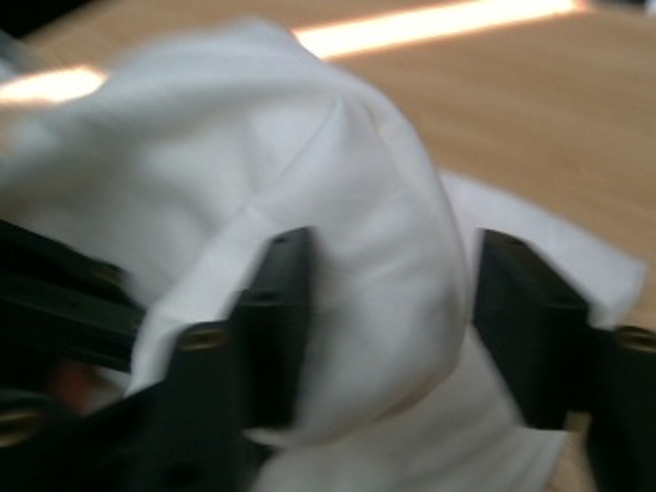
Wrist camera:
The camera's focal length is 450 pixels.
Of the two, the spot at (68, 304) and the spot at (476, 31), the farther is the spot at (476, 31).
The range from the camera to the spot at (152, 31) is 17.1 in.
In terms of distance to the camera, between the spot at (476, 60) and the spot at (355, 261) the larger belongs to the spot at (476, 60).
